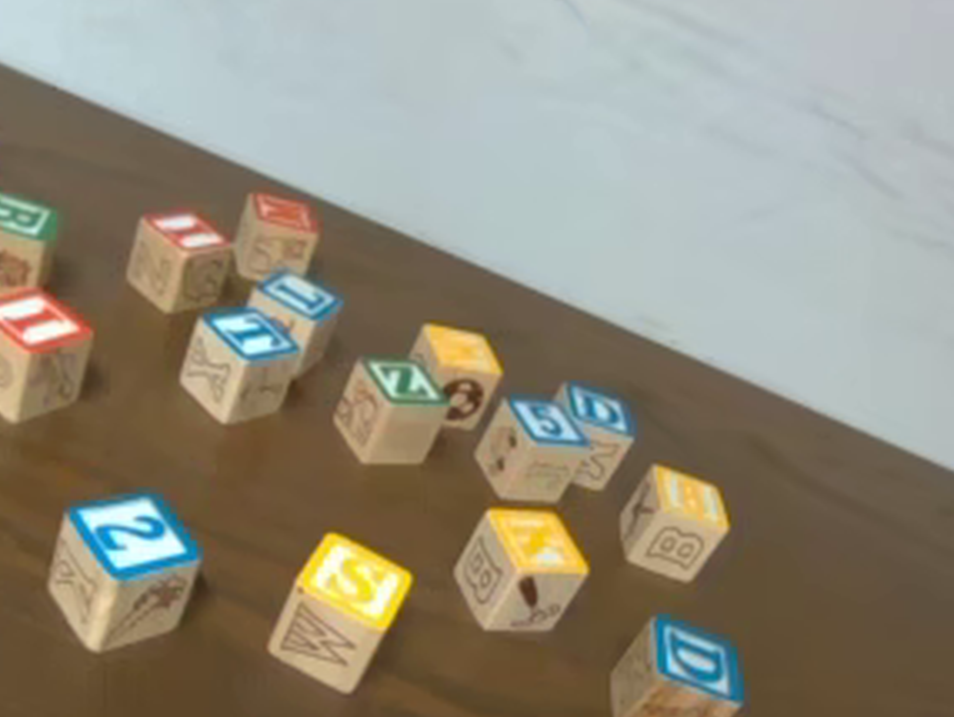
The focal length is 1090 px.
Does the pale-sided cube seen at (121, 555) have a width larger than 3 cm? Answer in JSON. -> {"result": true}
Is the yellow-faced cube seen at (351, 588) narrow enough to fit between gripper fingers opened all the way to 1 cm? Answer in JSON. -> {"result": false}
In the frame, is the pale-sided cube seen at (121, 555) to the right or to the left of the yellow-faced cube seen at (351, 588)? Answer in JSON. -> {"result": "left"}
